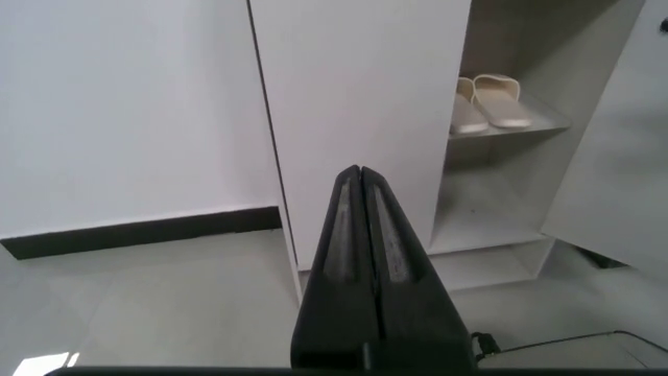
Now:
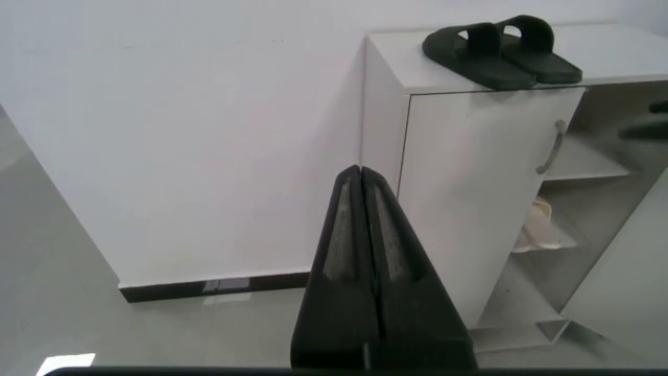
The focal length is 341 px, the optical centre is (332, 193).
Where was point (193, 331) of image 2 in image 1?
[88, 285]
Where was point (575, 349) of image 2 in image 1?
[564, 282]
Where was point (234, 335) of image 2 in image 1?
[138, 287]
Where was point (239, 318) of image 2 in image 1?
[148, 267]
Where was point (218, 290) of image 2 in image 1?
[128, 240]
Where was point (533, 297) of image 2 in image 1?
[506, 215]
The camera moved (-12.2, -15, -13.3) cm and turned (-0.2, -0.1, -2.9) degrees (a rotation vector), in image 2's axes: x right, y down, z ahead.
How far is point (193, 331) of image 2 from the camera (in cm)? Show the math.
Match in image 1: (88, 285)
Lens distortion: small
Without the rotation = (88, 285) rotated by (0.2, 0.1, 2.9) degrees = (85, 271)
Parallax in x = 85 - 193 = -108 px
Pixels from centre = 85 - 332 = -247 px
Depth = (focal length * move right - pixels from centre * move ahead) / parallax = (341 * (-12.2) - (-247) * (-13.3)) / (-108) = (-4160.2 - 3285.1) / (-108) = -7445.3 / (-108) = 68.9 cm
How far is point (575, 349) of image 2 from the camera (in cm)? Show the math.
Match in image 1: (564, 282)
Lens distortion: small
Without the rotation = (564, 282) rotated by (0.2, 0.1, 2.9) degrees = (560, 292)
Parallax in y = 292 - 349 = -57 px
Pixels from centre = 292 - 193 = 99 px
Depth = (focal length * move down - pixels from centre * move ahead) / parallax = (341 * (-15) - 99 * (-13.3)) / (-57) = (-5115 - (-1316.7)) / (-57) = -3798.3 / (-57) = 66.6 cm
